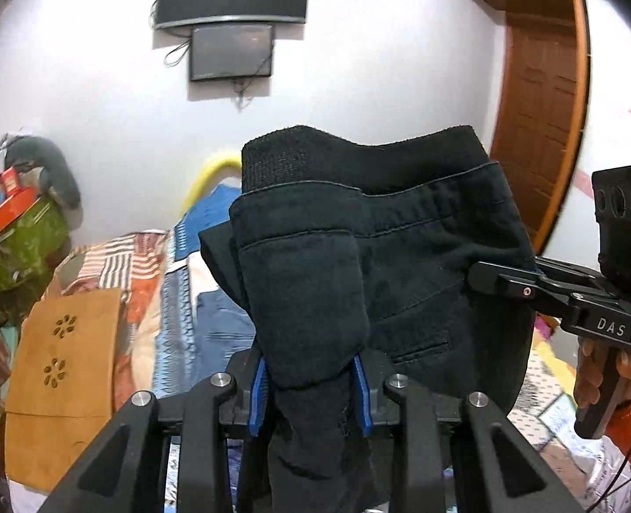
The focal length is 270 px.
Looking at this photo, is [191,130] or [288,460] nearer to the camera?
[288,460]

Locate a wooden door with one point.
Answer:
(538,110)

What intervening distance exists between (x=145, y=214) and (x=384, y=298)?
1.523 meters

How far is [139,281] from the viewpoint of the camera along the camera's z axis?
0.669 meters

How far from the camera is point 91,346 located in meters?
0.395

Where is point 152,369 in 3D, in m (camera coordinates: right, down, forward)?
(-0.278, 0.192, 0.371)

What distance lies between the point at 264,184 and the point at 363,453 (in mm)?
107

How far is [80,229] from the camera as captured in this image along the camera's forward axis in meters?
1.108

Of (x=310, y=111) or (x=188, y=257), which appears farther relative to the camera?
(x=310, y=111)

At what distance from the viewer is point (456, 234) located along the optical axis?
0.465 feet

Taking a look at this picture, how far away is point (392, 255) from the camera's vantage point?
0.137 metres

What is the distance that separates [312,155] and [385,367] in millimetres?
85

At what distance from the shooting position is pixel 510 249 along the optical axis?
5.23 inches

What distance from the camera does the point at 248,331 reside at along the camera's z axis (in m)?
0.450

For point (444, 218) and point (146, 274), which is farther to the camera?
point (146, 274)

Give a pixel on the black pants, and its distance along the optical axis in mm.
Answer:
[397, 251], 138 mm

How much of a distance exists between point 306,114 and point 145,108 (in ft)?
2.802

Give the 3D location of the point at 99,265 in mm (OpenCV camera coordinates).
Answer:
(-669, 25, 640)

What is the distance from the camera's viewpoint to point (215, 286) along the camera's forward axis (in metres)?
0.514
